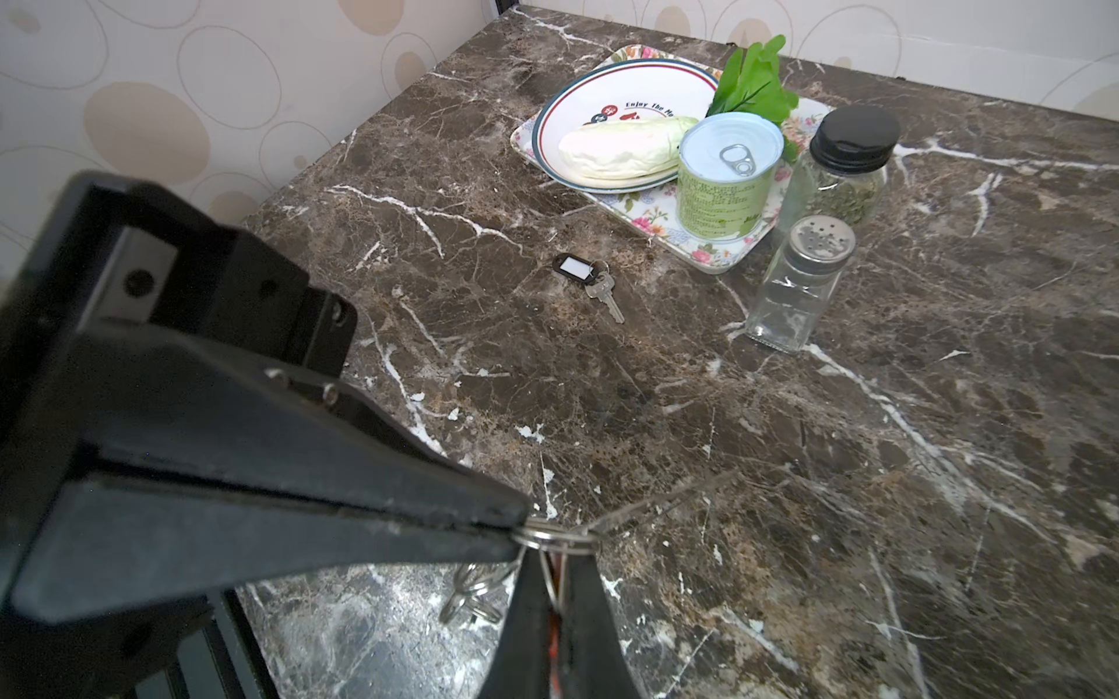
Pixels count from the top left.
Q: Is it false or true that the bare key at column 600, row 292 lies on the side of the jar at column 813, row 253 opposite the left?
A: false
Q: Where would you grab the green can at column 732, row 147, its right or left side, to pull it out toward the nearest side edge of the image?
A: right
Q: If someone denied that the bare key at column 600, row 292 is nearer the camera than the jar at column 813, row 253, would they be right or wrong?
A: right
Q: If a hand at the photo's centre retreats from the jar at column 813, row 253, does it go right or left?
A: left
